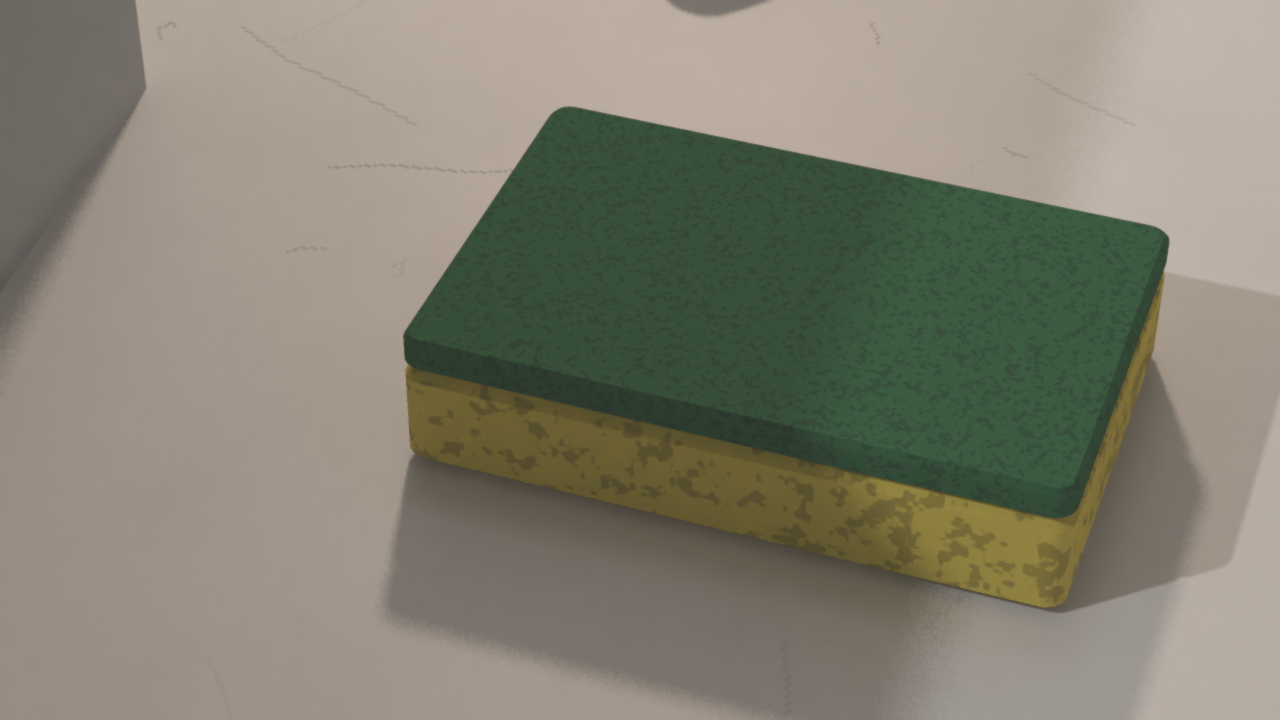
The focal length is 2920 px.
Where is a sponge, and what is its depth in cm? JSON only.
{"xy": [793, 351], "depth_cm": 44.9}
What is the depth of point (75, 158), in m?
0.52
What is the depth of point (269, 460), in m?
0.47
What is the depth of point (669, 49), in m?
0.56
